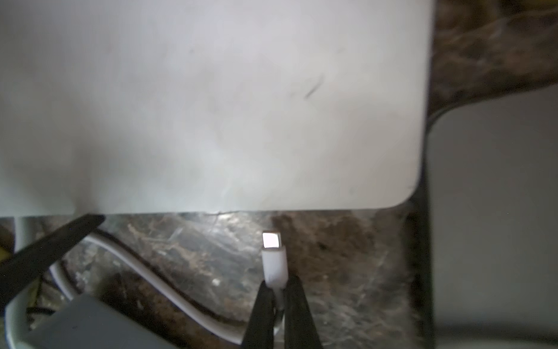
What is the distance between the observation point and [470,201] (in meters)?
0.061

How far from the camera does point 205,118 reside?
0.068m

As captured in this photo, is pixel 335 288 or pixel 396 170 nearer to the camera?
pixel 396 170

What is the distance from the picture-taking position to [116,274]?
0.385 ft

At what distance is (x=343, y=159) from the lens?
6.4cm

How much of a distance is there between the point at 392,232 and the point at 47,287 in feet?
0.687

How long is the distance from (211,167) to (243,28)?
0.139 ft

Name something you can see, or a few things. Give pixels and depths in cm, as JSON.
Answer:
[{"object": "white charger plug", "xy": [274, 262], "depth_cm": 8.6}, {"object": "silver laptop", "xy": [211, 104], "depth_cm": 6.6}]

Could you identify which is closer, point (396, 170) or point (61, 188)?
point (396, 170)

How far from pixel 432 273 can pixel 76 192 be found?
143 mm

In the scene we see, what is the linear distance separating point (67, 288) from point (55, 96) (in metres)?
0.114

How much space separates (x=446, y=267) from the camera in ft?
0.223

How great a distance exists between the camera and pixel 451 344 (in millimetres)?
75

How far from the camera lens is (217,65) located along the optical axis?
0.063 metres

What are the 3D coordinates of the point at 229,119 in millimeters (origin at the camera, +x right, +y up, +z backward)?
(-17, 17, -67)

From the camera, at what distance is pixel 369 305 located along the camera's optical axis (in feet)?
0.302

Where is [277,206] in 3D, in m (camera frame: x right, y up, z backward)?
(-0.001, -0.011, -0.073)

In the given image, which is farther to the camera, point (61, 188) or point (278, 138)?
point (61, 188)
